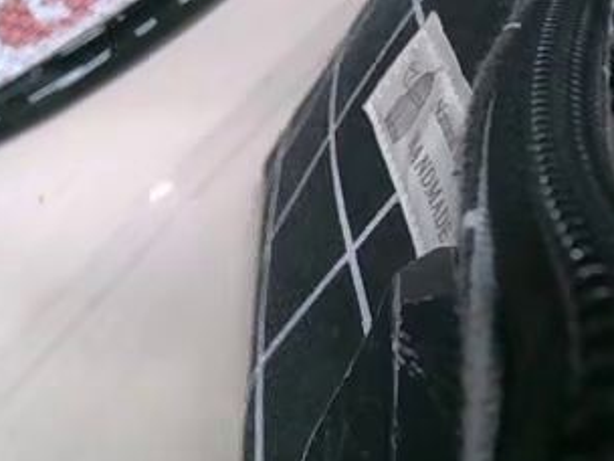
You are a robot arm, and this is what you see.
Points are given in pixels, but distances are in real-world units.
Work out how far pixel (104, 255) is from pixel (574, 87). approximately 20.6 centimetres
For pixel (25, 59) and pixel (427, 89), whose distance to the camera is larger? pixel (25, 59)
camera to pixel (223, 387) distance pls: approximately 19.1 centimetres
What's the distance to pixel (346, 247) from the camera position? approximately 16.2 centimetres
